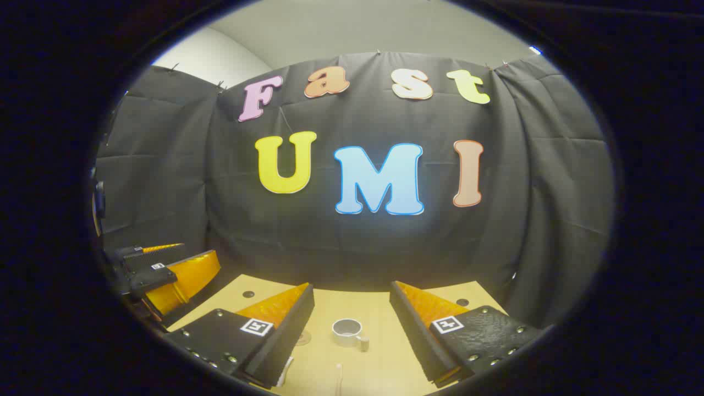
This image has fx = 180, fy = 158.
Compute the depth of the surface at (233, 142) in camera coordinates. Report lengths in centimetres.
That's 73.0 centimetres.

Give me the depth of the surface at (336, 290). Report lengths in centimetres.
75.2 centimetres, roughly.

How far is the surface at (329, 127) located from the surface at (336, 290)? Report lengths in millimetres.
Looks like 837 millimetres.

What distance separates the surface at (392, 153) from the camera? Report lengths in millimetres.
653 millimetres or so.

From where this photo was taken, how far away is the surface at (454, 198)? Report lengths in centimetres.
Maybe 64.2 centimetres.

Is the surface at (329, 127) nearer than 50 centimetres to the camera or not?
no

